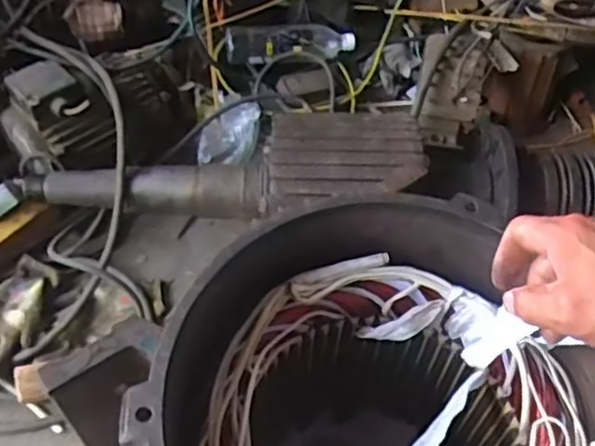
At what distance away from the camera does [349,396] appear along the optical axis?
0.821 meters

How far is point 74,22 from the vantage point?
121.4 centimetres

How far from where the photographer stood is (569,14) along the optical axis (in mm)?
1083

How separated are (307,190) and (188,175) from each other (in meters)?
0.202

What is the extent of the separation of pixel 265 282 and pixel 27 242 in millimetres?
627

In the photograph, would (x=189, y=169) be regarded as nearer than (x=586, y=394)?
No

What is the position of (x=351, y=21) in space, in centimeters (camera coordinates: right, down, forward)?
(11.1, -41.0, 136.1)

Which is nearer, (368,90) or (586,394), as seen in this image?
(586,394)

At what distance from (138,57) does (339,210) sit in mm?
730

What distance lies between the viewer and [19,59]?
44.85 inches

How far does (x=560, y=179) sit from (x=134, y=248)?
2.210 feet

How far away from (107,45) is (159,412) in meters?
0.904

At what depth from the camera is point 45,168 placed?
106.2cm

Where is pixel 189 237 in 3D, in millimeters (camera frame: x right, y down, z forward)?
(-180, 24, 1141)

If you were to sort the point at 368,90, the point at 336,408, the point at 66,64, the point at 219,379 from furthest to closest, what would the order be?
the point at 368,90 > the point at 66,64 > the point at 336,408 > the point at 219,379

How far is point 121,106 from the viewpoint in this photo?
1.038 m

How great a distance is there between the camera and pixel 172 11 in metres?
1.254

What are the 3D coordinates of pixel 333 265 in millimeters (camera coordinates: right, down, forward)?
(32, 38, 599)

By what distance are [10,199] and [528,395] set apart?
2.616 feet

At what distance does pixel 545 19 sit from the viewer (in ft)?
3.503

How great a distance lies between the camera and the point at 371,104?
1.322m

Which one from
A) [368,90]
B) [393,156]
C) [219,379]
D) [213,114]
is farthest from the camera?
[368,90]

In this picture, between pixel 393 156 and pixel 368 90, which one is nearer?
pixel 393 156
